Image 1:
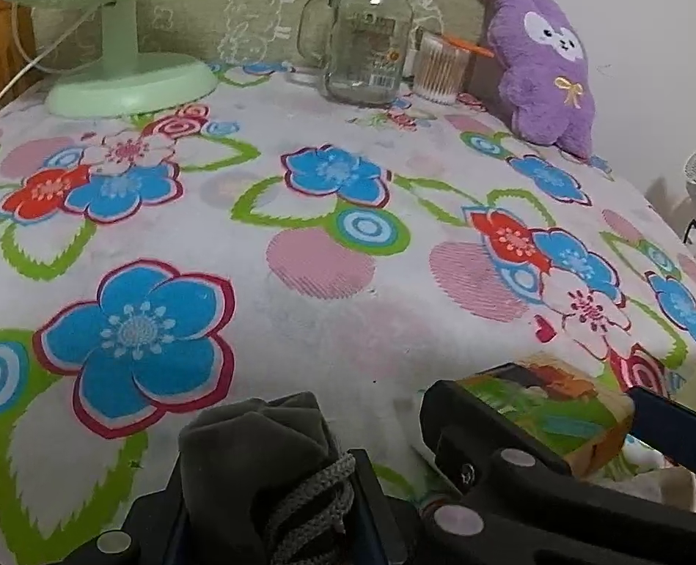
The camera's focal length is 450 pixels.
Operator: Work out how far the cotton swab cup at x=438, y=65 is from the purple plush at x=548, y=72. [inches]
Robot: 4.9
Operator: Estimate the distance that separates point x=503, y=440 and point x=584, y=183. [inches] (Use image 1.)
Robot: 16.0
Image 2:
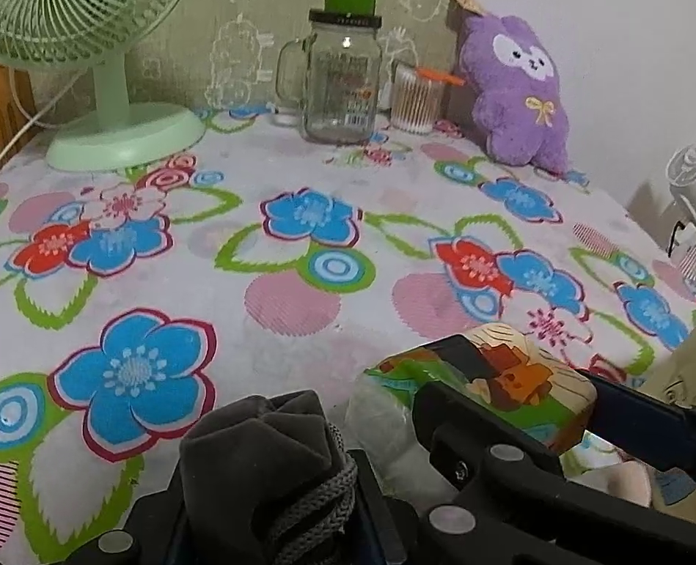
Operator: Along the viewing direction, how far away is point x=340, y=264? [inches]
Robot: 11.2
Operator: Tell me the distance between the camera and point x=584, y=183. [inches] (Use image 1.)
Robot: 16.1
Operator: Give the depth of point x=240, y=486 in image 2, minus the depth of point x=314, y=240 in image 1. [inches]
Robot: -6.1
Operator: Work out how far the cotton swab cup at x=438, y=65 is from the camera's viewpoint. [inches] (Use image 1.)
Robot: 18.2
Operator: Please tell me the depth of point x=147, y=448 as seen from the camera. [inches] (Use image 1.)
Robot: 5.1
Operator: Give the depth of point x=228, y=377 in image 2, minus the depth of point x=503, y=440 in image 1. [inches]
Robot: 4.4
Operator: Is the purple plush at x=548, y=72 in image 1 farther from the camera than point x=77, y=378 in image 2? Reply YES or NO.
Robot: YES
